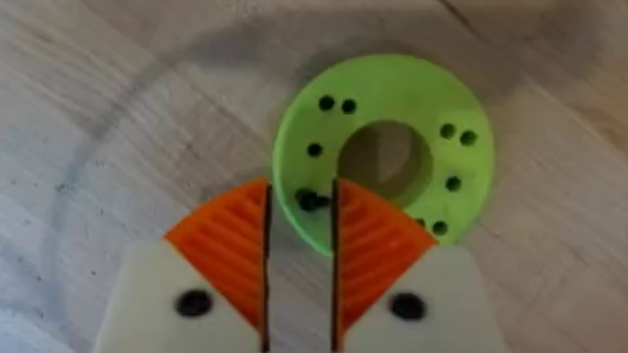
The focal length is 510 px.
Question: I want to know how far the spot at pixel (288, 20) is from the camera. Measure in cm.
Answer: 21.2

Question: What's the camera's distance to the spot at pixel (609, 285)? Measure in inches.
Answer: 9.7

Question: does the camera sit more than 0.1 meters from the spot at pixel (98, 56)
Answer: Yes.

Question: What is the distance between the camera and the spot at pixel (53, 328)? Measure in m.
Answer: 0.236

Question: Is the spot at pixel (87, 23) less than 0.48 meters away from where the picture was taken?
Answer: Yes.

